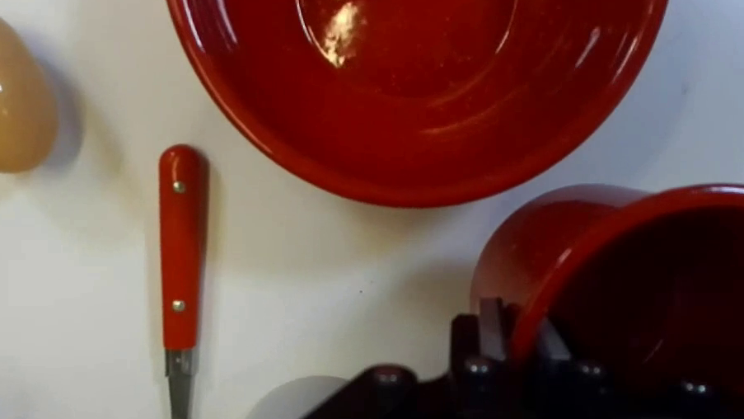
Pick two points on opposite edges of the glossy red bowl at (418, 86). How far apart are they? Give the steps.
Actual size ≈ 13.5 cm
Edges: (209, 91), (625, 91)
Apparent size = 625 - 209 = 416 px
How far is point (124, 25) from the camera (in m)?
0.25
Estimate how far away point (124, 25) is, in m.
0.25
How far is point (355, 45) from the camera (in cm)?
24.3
